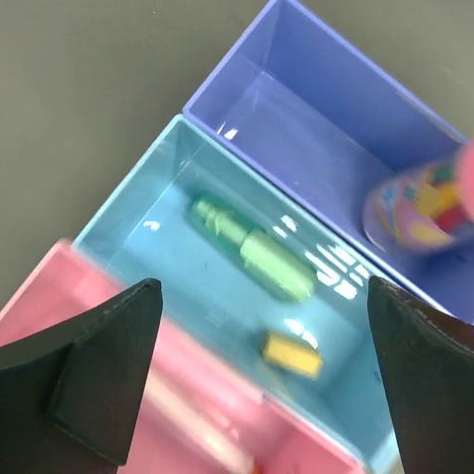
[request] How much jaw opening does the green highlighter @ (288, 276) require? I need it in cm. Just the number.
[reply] 2.4
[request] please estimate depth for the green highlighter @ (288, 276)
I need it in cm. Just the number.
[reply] 23.2
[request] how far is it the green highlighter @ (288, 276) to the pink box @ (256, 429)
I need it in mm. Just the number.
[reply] 98
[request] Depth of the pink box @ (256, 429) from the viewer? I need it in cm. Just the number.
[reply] 24.0
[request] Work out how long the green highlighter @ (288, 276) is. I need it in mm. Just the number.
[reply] 89
